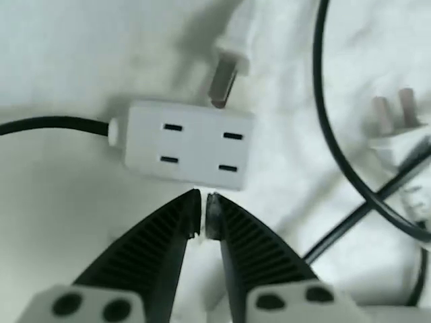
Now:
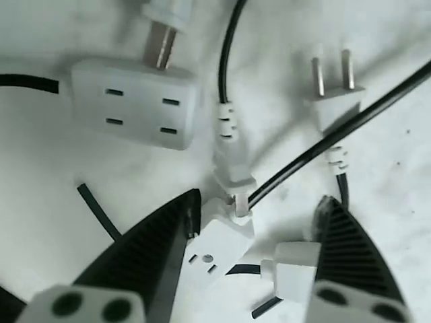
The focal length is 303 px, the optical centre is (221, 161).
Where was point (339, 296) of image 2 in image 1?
on the gripper
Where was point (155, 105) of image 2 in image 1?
[216, 141]
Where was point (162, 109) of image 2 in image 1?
[223, 144]
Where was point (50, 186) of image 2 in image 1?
[74, 250]
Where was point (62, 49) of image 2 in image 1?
[115, 92]
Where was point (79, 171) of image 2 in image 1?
[112, 229]
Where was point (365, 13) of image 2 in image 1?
[421, 52]
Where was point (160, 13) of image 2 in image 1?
[231, 43]
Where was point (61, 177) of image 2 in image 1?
[90, 238]
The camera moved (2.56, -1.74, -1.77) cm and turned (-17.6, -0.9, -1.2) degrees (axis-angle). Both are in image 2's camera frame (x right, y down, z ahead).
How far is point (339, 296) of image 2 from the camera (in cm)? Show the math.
In image 1: it moves with the camera, so can't triangulate
Estimated depth ≈ 7.4 cm
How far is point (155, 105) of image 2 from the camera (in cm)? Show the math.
In image 1: (216, 141)
Lens distortion: small
Corrected for the turn = (216, 141) rotated by (17.6, 0.9, 1.2) degrees = (222, 42)
Parallax in x = 222 - 155 = 67 px
Pixels from centre = 222 - 221 = 1 px
Depth = (focal length * move right - pixels from centre * move ahead) / parallax = (303 * 2.56 - 1 * (-1.77)) / 67 = (775.68 - (-1.77)) / 67 = 777.45 / 67 = 11.6 cm
